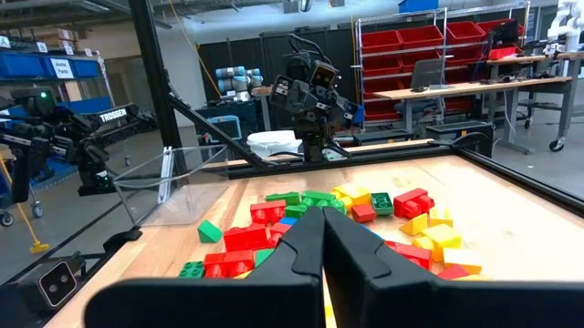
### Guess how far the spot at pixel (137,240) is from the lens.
0.53 m

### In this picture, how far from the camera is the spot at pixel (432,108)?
3.09 m

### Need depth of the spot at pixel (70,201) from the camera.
3.13 m

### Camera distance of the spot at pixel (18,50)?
3.06 m

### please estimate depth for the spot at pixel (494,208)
0.50 m

